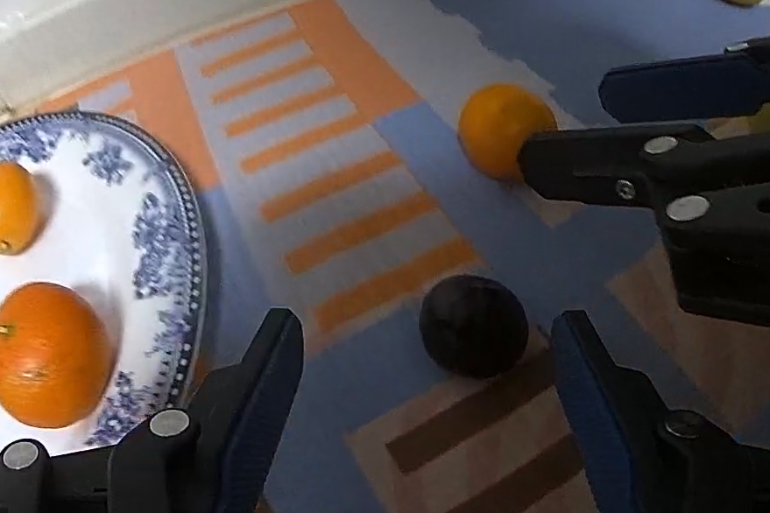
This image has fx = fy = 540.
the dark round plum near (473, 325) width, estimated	2.7 centimeters
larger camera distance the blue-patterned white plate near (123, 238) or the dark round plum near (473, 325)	the blue-patterned white plate
